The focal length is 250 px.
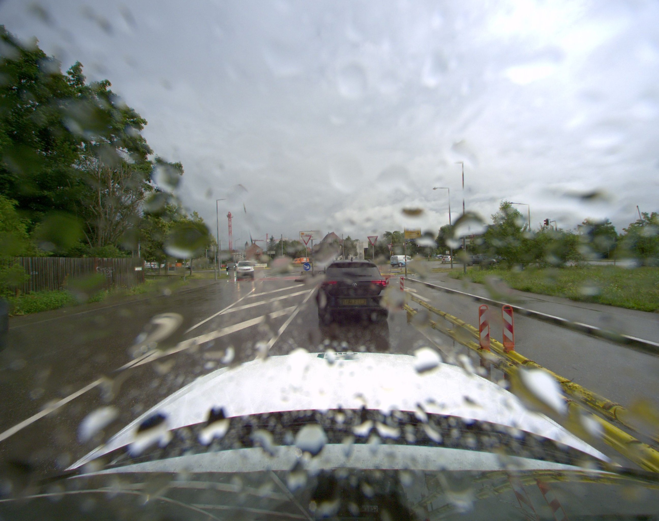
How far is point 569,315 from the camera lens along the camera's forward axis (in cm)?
575

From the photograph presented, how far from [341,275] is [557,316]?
17.2 feet

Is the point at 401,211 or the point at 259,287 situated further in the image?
the point at 401,211

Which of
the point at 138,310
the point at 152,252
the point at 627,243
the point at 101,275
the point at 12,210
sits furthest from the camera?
the point at 152,252

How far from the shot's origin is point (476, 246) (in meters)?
79.7

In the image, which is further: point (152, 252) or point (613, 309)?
point (152, 252)

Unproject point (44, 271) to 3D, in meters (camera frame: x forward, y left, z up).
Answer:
(9.86, 11.56, -0.47)

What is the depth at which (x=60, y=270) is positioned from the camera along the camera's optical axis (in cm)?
1044

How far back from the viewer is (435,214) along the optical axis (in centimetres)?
2156

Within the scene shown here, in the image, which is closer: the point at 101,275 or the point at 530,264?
the point at 101,275

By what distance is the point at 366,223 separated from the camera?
18266 mm

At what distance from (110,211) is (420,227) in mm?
22348

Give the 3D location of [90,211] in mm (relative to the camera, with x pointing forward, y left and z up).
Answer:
(16267, 16049, 3077)

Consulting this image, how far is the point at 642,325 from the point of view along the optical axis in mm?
4862

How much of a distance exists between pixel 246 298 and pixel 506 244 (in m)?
20.4

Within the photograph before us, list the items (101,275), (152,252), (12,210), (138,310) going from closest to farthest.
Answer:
1. (12,210)
2. (101,275)
3. (138,310)
4. (152,252)

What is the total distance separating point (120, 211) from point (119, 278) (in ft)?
12.6

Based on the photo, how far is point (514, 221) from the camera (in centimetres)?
2080

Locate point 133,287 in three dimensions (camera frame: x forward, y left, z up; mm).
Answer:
(14428, 11720, -1638)

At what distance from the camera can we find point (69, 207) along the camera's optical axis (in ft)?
47.2

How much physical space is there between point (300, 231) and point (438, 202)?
1239 centimetres

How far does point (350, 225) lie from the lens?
60.6ft

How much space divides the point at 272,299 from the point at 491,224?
70.0 ft
